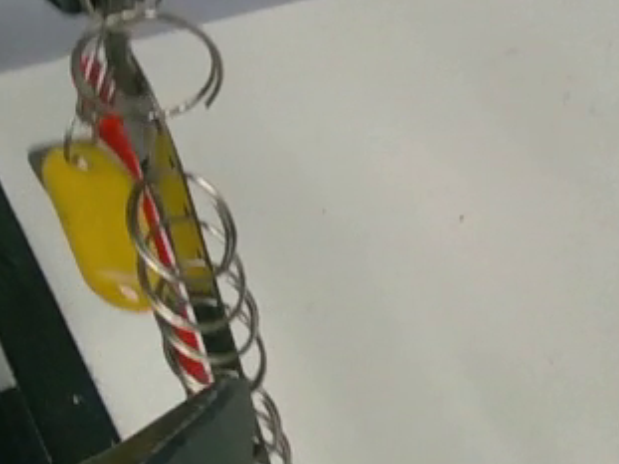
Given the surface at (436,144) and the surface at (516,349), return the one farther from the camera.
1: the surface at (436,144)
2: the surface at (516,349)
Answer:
1: the surface at (436,144)
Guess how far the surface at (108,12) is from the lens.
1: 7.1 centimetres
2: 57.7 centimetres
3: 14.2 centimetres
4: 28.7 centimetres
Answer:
3: 14.2 centimetres
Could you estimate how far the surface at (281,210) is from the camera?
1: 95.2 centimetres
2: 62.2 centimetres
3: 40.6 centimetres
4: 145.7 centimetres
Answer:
2: 62.2 centimetres
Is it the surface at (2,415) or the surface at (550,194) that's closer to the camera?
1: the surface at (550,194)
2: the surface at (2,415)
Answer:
2: the surface at (2,415)
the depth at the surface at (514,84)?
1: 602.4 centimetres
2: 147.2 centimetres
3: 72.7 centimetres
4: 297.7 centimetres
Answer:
3: 72.7 centimetres
